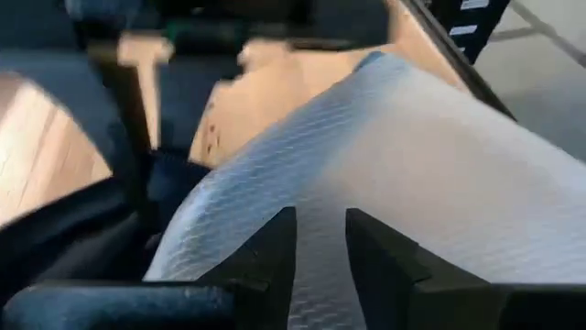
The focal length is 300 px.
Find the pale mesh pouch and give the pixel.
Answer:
(322, 206)

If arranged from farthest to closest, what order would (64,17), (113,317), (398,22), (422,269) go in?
1. (398,22)
2. (64,17)
3. (422,269)
4. (113,317)

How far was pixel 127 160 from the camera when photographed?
0.377 feet

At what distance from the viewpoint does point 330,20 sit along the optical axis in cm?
10.1

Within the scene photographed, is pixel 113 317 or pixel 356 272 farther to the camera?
pixel 356 272

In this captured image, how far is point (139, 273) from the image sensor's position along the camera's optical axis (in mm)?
143

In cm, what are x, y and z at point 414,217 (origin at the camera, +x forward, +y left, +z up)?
(12.7, -5.1, -2.2)

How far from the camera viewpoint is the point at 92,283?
0.110 ft

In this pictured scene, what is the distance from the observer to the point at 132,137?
0.112 m

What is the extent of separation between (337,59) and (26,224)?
27.1cm

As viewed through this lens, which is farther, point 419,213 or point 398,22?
point 398,22

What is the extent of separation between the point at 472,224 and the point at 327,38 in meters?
0.099

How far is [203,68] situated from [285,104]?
166 mm

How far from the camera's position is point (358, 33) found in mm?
105

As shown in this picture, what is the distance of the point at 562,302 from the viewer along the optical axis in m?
0.035

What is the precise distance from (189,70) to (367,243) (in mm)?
80

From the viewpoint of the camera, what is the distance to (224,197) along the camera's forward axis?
0.375 feet

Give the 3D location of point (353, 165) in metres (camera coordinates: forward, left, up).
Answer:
(0.131, -0.026, 0.001)
